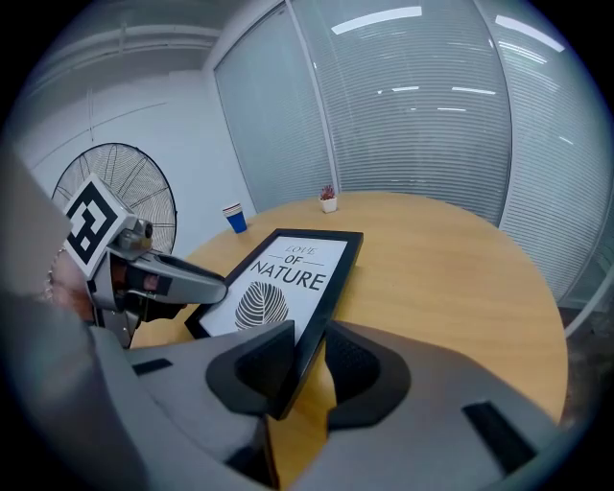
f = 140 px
point [211, 196] depth (millimeters) ... 1355
depth at point [282, 190] (millimeters) ... 1292
camera-to-point [343, 154] distance (millimeters) ... 845
range offset point [188, 199] behind point [335, 142] (millimeters) ... 379
spatial distance point [390, 328] to point [211, 196] (millimeters) ... 1804
farther item, point [330, 203] vs point [390, 328] ... point [330, 203]
Euclidean point [330, 203]–point [343, 154] (millimeters) ... 617
est. distance point [335, 142] to point [282, 190] (millimeters) ... 649
